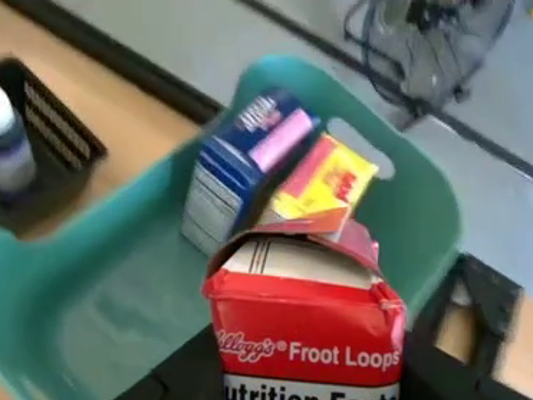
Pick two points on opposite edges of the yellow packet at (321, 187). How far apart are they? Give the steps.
Real size ~ 4.3 cm
Opposite edges: (294, 169), (354, 209)
Apparent size = sqrt((354 - 294)**2 + (209 - 169)**2) = 72 px
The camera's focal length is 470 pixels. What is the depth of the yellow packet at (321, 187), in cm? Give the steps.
Depth = focal length * real size / apparent size = 470 * 4.3 / 72 = 28.1 cm
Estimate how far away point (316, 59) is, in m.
1.74
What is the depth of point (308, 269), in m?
0.08
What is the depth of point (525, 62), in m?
2.06
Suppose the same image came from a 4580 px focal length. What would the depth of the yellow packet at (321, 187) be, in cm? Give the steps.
Depth = focal length * real size / apparent size = 4580 * 4.3 / 72 = 273.5 cm
